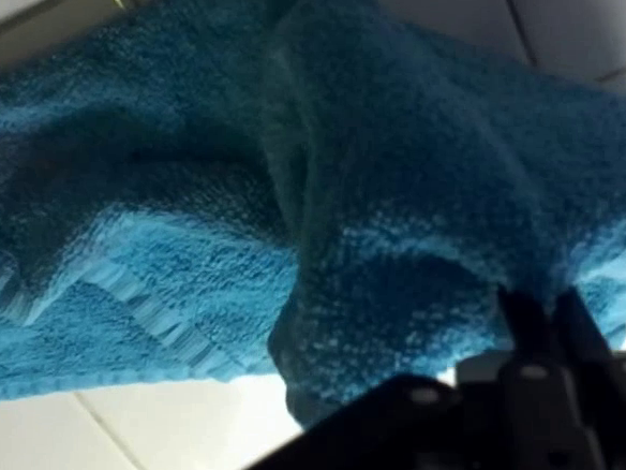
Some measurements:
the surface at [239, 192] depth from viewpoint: 10 in
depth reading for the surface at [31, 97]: 10 in
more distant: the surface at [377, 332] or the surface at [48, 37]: the surface at [48, 37]
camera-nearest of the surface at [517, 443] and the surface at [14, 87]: the surface at [517, 443]
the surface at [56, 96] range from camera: 10 in
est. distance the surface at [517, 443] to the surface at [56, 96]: 8 in
